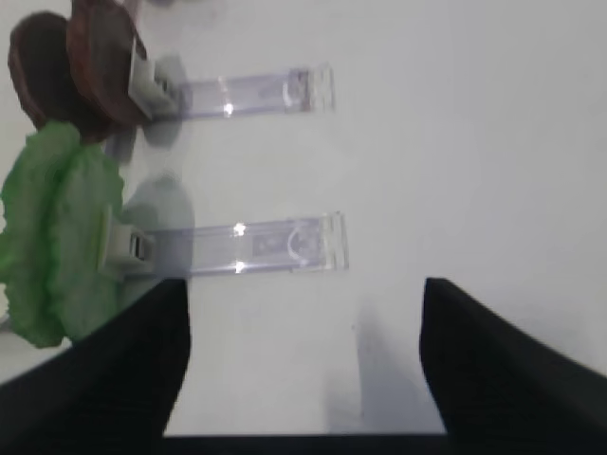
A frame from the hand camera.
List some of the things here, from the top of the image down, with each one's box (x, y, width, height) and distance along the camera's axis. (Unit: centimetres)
- brown toy patty: [67, 0, 80, 127], 28.9 cm
- brown toy patty: [9, 12, 106, 131], 28.8 cm
- clear plastic strip: [153, 64, 182, 56], 35.4 cm
- green toy lettuce: [0, 122, 123, 226], 22.7 cm
- clear plastic strip: [128, 213, 221, 65], 30.8 cm

